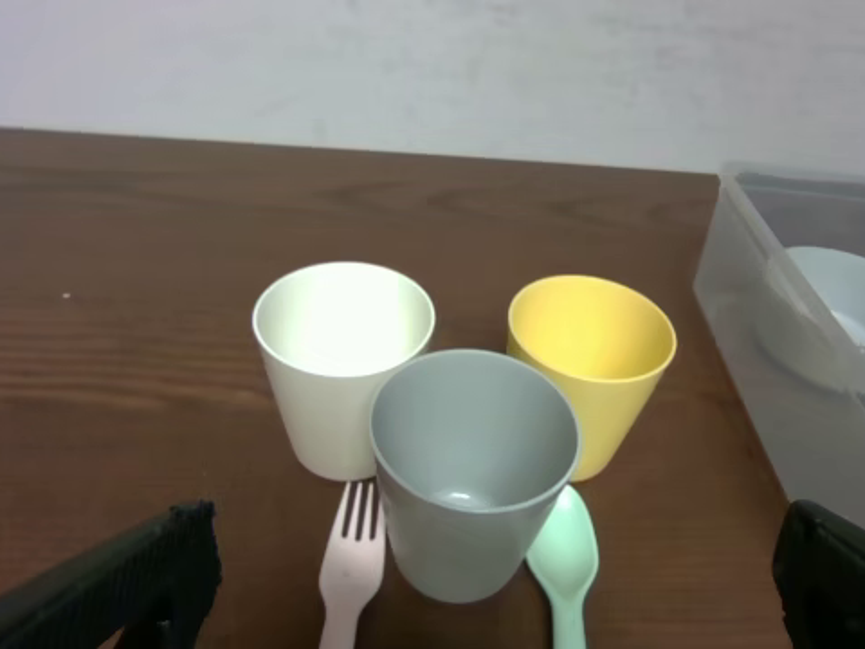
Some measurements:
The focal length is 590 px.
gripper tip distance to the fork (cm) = 17.9
